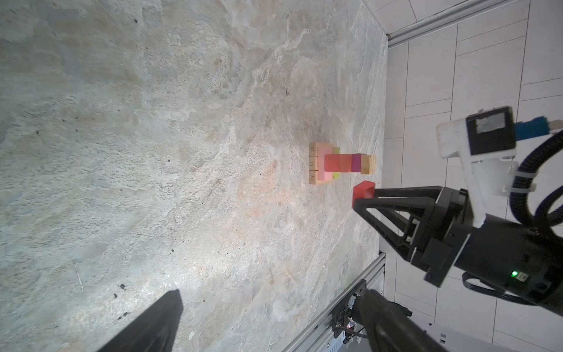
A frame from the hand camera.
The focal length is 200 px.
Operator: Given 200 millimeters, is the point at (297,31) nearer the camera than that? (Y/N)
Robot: N.
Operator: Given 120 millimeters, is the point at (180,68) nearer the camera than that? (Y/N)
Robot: N.
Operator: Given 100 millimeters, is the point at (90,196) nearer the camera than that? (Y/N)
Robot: N.
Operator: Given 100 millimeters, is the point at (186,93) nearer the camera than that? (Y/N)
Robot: N.
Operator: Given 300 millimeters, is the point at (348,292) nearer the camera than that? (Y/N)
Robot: N.
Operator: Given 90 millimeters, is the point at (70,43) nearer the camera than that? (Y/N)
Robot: N.
